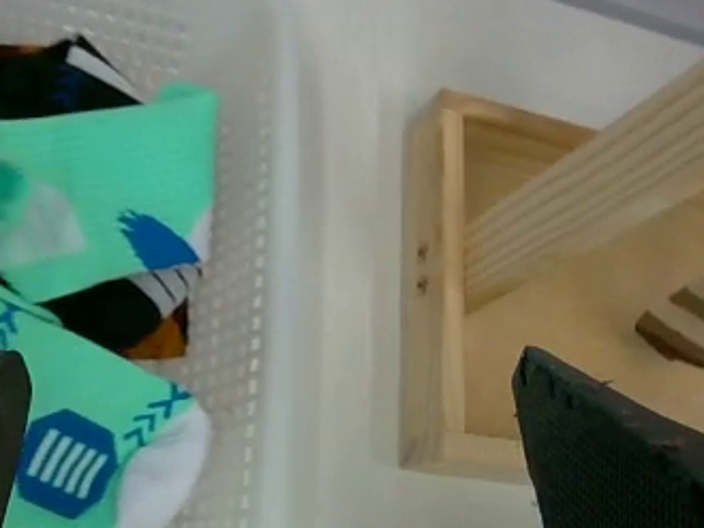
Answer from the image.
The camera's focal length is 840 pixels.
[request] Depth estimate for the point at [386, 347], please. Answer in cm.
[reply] 52 cm.
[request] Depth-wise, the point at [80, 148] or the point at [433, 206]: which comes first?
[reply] The point at [80, 148].
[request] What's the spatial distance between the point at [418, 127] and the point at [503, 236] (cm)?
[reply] 13 cm.
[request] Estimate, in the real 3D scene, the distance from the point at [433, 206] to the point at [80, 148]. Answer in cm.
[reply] 23 cm.
